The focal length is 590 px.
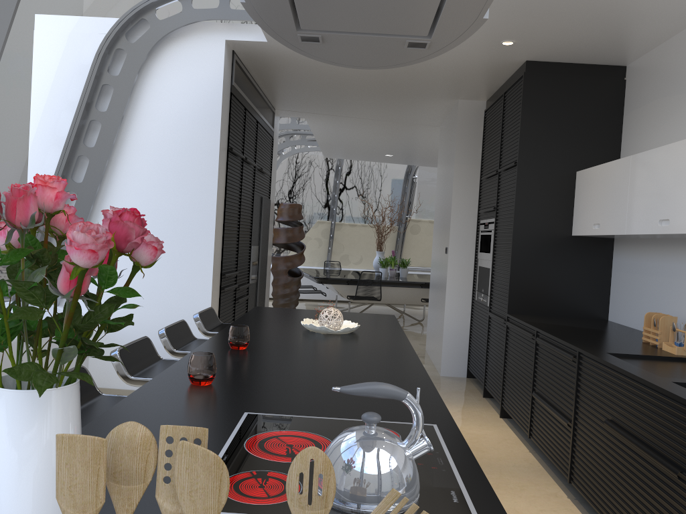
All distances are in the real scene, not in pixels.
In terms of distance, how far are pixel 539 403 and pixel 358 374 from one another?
6.88 ft

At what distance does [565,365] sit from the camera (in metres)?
3.51

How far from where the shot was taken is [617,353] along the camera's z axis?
3.21 m

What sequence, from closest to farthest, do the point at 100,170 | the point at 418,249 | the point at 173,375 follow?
the point at 173,375 < the point at 100,170 < the point at 418,249

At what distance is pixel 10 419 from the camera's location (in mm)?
836

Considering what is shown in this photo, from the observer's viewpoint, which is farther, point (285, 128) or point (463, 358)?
point (285, 128)

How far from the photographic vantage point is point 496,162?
5.54 meters

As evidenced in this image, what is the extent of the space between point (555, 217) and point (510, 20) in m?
1.62

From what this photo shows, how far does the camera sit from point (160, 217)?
4766mm

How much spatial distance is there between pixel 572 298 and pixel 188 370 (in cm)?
367

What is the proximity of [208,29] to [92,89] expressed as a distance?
1025 mm

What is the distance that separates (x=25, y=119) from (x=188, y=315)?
6.02 feet

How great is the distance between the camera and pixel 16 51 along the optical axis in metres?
3.68

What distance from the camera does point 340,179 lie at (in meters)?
12.4

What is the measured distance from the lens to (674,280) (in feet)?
12.7

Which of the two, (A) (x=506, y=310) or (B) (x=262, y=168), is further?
(B) (x=262, y=168)

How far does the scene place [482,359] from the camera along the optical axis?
566 centimetres

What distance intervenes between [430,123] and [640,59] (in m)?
3.18

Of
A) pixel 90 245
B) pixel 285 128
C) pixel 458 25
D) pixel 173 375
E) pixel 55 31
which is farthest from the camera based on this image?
pixel 285 128

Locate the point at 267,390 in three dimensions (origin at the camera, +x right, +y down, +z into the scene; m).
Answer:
(-0.25, 0.45, 2.01)

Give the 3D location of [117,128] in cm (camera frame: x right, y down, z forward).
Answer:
(-177, -101, 467)

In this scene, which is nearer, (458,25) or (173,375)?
(458,25)

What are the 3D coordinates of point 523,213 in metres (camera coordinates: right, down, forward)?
(1.46, -0.35, 4.79)
